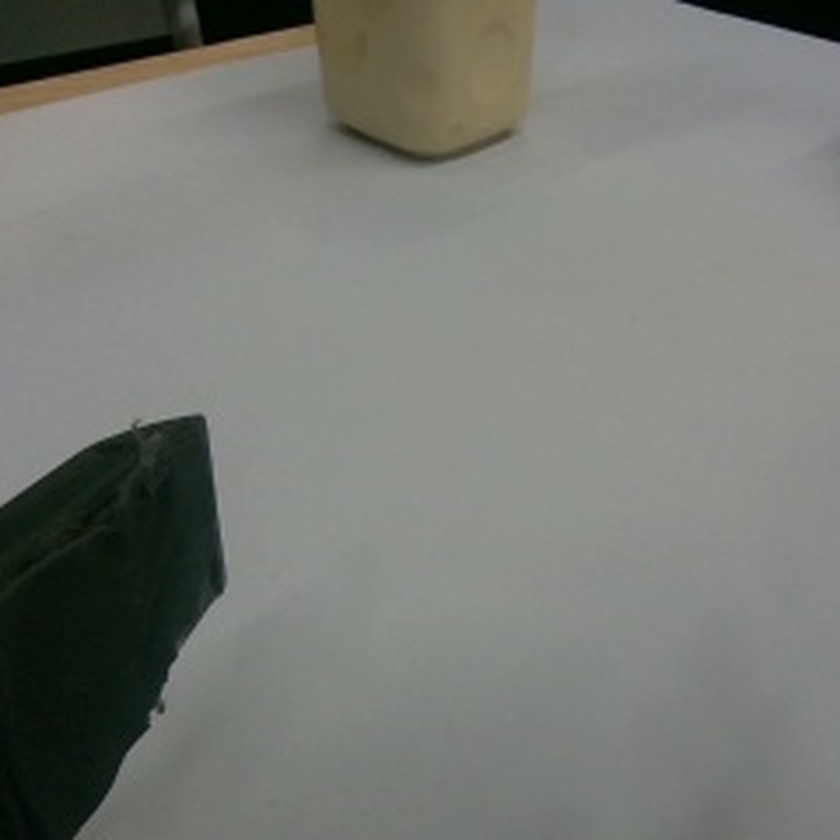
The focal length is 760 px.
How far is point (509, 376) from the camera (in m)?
0.243
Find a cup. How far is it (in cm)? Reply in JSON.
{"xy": [425, 68], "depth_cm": 32.7}
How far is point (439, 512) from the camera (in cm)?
19.9
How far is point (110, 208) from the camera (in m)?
0.308
